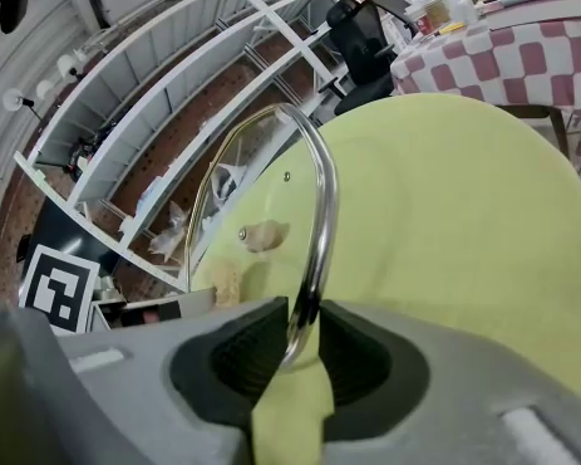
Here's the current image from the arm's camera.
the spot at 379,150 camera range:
185mm
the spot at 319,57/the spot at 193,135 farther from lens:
the spot at 319,57
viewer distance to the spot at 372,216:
152mm
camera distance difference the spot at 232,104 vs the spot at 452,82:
714mm
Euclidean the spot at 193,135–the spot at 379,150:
1840mm
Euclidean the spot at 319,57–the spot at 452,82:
2311mm
